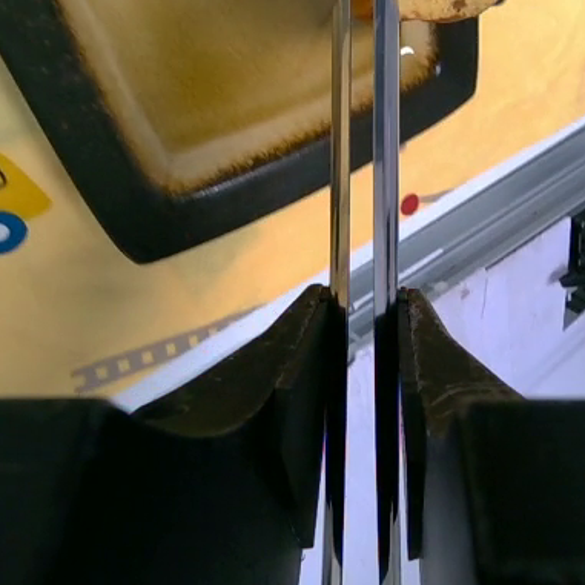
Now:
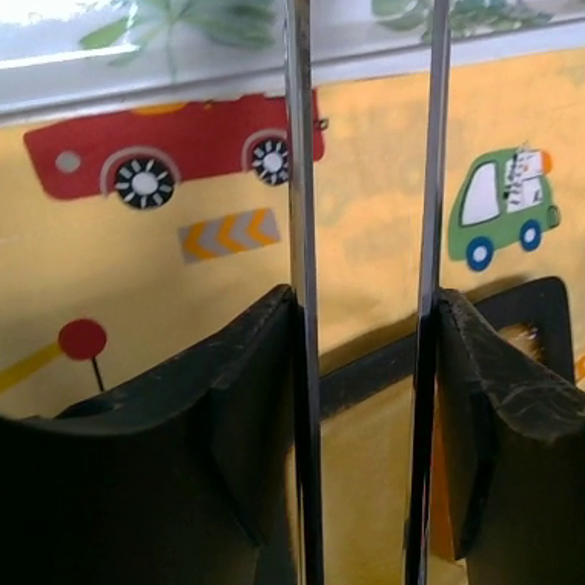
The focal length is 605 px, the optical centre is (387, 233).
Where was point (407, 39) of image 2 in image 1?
out of view
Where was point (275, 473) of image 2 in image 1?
on the gripper
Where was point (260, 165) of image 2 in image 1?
out of view
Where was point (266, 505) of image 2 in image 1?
on the gripper
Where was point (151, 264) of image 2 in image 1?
out of view
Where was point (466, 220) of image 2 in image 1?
out of view
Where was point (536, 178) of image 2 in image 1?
out of view
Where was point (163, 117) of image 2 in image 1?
out of view
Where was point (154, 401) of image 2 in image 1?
on the gripper
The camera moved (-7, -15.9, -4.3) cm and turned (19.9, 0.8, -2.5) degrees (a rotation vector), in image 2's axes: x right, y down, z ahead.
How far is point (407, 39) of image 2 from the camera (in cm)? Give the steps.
Same point in image 1: out of view, so can't triangulate
Estimated depth ≈ 25.6 cm
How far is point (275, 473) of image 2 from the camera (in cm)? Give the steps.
Same point in image 1: it moves with the camera, so can't triangulate
Estimated depth ≈ 11.8 cm
